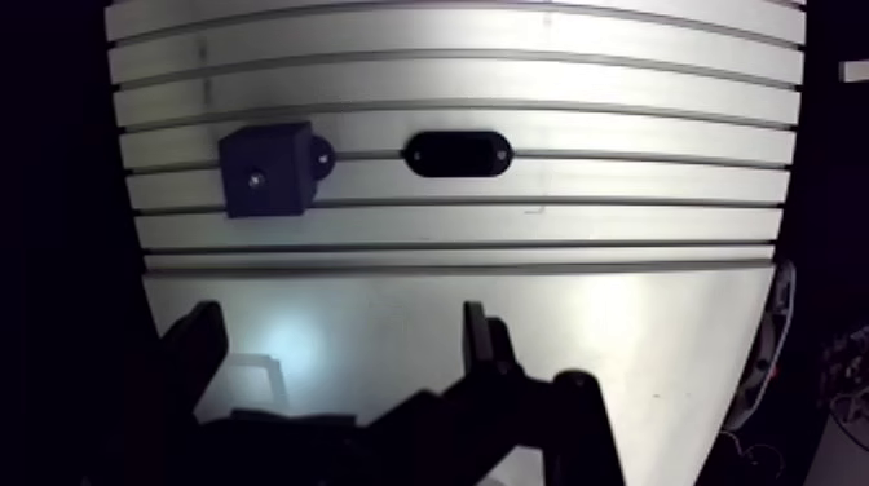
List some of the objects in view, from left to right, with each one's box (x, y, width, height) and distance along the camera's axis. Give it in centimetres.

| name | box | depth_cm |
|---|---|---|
| dark purple block | [219, 122, 115, 95] | 42.2 |
| black oval plate | [402, 132, 111, 46] | 47.4 |

